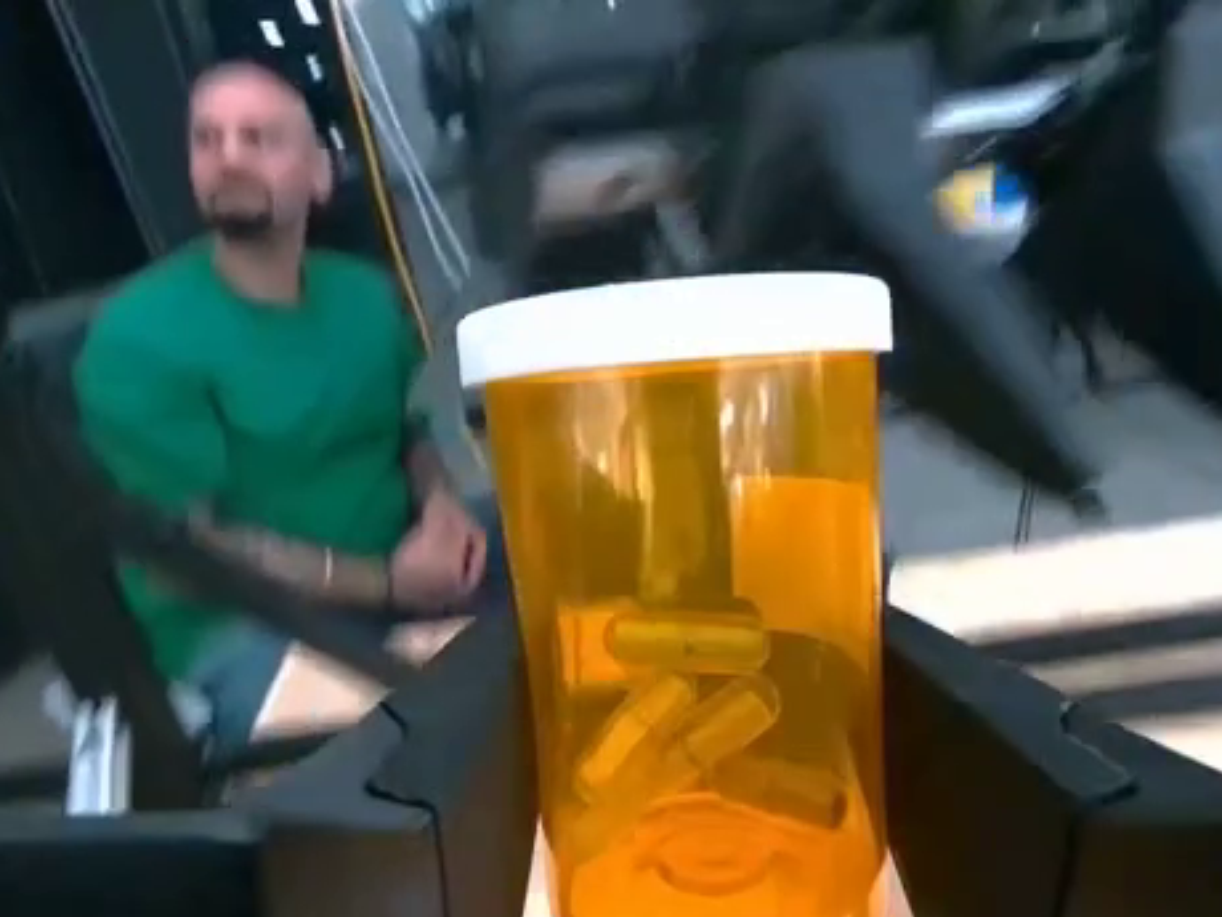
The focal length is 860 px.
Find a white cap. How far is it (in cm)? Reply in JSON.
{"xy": [763, 314], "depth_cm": 7.3}
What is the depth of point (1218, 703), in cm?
47.9
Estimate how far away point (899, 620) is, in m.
0.096
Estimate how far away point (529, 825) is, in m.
0.088
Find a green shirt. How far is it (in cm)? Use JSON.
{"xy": [237, 389], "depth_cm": 96.0}
